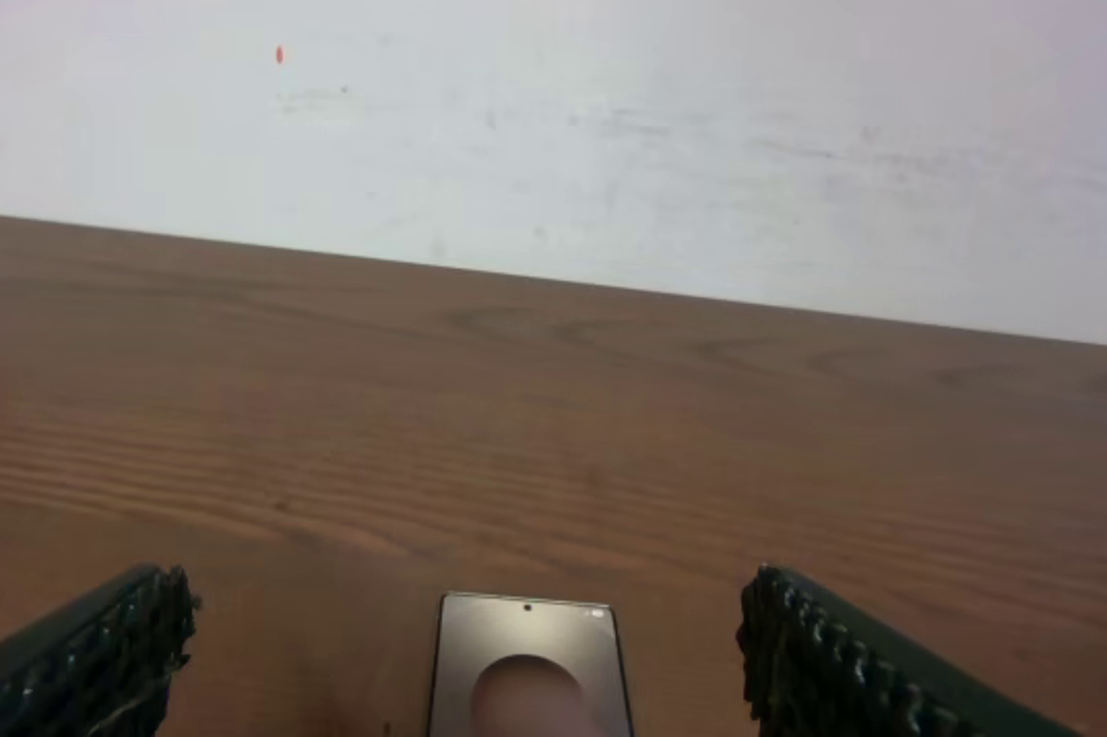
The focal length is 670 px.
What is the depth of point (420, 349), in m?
0.48
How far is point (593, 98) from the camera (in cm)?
53.5
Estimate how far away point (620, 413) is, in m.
0.44
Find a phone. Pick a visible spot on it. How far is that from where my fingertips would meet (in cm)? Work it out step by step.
Where the fingertips would meet: at (461, 603), depth ≈ 9.5 cm
Phone: at (529, 682), depth ≈ 26.0 cm
Ahead = object depth − fingertip depth = 26.0 − 9.5 = 16.5 cm
Right of the fingertips ≈ 2.5 cm
Down from the fingertips ≈ 9.0 cm
Distance = √(ahead² + right² + down²) = √(16.5² + 2.5² + 9.0²) = 19.0 cm
